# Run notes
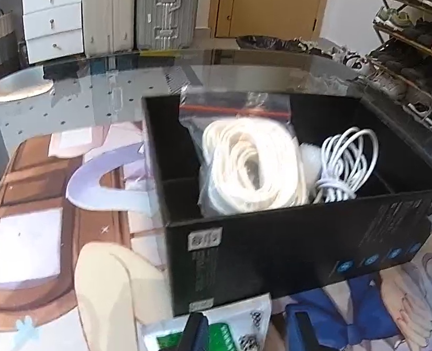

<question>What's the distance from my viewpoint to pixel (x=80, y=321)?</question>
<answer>Pixel (x=80, y=321) is at a depth of 0.152 m.</answer>
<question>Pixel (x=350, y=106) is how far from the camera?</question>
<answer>Pixel (x=350, y=106) sits 0.244 m from the camera.</answer>
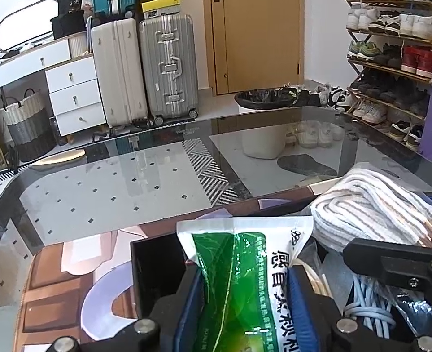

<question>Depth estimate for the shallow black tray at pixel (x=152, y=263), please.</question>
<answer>Measured from the camera, the shallow black tray at pixel (x=152, y=263) is 0.142 m away.</answer>
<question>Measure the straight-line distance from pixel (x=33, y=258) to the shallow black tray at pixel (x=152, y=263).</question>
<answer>Going straight from pixel (x=33, y=258) to the shallow black tray at pixel (x=152, y=263) covers 0.185 m.</answer>
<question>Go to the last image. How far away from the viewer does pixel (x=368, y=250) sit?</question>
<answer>Seen from the camera, pixel (x=368, y=250) lies at a depth of 0.105 m.</answer>
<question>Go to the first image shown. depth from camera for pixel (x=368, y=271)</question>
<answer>The range from the camera to pixel (x=368, y=271) is 0.188 m.</answer>
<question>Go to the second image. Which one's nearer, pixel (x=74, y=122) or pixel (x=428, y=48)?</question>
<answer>Of pixel (x=74, y=122) and pixel (x=428, y=48), the one in front from the camera's view is pixel (x=428, y=48).</answer>
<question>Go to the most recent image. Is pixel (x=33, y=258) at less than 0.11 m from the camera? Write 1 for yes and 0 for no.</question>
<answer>0</answer>
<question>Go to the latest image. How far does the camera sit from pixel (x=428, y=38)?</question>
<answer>The estimated depth of pixel (x=428, y=38) from the camera is 0.947 m.</answer>
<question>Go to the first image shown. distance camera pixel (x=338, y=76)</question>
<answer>The distance between the camera and pixel (x=338, y=76) comes out to 0.570 m.</answer>
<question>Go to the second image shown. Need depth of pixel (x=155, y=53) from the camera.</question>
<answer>From the lens, pixel (x=155, y=53) is about 1.717 m away.</answer>
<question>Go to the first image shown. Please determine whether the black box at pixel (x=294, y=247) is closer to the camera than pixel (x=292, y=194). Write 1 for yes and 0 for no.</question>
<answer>1</answer>
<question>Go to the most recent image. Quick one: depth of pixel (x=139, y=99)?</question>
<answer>In camera coordinates, pixel (x=139, y=99) has a depth of 1.834 m.</answer>
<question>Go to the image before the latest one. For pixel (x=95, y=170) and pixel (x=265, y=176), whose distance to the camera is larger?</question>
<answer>Of the two, pixel (x=95, y=170) and pixel (x=265, y=176), the farther is pixel (x=95, y=170).</answer>
